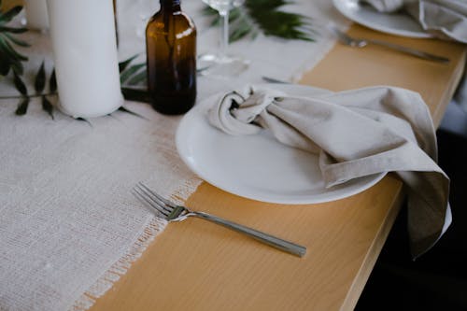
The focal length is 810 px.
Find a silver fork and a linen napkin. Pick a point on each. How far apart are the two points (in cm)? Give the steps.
Silver fork: at (184, 214), depth ≈ 86.1 cm
Linen napkin: at (354, 142), depth ≈ 90.2 cm
Offset in the image plane ≈ 20.3 cm
Depth offset = 90.2 − 86.1 = 4.1 cm
Distance = √(offset in the image plane² + depth offset²) = √(20.3² + 4.1²) = 20.7 cm
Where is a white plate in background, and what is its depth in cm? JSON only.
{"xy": [258, 161], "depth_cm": 93.9}
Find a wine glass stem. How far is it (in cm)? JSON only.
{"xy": [224, 34], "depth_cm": 116.1}
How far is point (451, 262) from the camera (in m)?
1.069
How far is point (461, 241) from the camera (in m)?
1.103
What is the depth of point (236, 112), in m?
0.965
